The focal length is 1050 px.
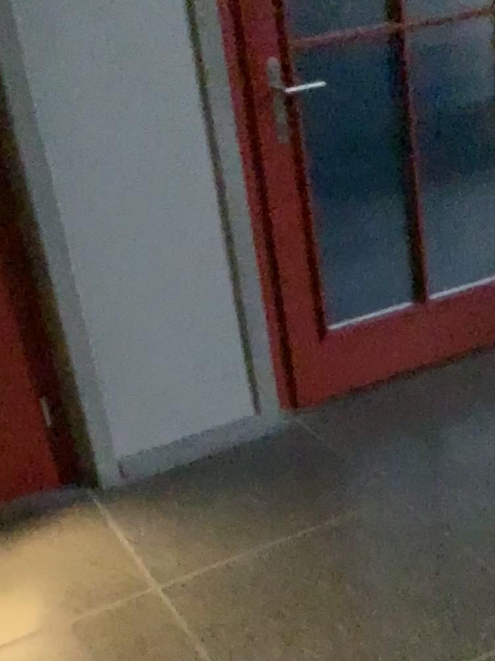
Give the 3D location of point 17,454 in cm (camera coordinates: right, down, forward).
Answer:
(-66, 36, 306)

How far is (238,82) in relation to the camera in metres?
3.02

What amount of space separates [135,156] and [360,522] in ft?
3.80

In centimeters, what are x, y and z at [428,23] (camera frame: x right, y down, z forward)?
(57, -96, 332)

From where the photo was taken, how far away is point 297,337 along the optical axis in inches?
131

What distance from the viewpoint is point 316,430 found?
320cm

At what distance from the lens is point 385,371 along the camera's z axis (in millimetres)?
3480

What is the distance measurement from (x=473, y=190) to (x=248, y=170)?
3.41ft

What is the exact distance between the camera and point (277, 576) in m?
2.49

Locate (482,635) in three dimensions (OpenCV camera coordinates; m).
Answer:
(0.50, 0.65, 2.15)

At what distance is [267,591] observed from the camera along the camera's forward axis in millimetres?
2442

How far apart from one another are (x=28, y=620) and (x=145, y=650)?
1.12 ft

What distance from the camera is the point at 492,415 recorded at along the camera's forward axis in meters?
3.11

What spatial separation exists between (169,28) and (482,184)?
4.67ft

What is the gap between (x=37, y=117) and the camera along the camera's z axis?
9.07 feet

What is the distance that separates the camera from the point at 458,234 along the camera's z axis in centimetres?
376
